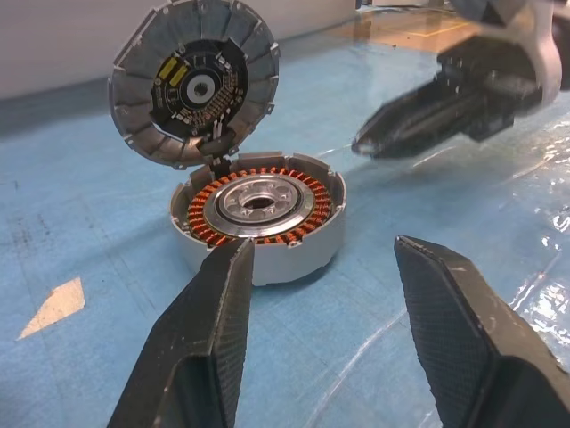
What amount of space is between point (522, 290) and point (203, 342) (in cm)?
17.3

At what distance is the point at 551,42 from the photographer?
0.658ft

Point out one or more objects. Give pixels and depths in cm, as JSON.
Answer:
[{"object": "lid", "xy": [193, 81], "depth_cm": 17.7}]

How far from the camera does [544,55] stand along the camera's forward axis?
0.658 feet

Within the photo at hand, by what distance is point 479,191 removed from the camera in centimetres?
24.3

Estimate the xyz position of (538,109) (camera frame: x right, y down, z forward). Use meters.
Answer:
(0.162, -0.069, 0.222)

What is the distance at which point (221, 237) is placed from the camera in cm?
17.0

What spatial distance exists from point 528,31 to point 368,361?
205 mm

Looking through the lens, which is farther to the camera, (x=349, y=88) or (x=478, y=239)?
(x=349, y=88)

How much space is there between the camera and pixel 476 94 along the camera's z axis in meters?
0.21

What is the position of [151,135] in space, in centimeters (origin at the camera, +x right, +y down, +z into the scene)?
(-6.9, -4.2, 18.0)

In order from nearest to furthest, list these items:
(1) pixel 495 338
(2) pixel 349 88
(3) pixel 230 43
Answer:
(1) pixel 495 338
(3) pixel 230 43
(2) pixel 349 88

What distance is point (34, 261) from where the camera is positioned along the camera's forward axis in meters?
0.20

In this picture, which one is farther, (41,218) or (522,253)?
(41,218)

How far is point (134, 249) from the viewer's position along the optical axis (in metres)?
0.21

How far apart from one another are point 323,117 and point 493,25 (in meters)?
0.18

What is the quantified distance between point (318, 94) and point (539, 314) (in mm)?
333

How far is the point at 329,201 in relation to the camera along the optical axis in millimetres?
186
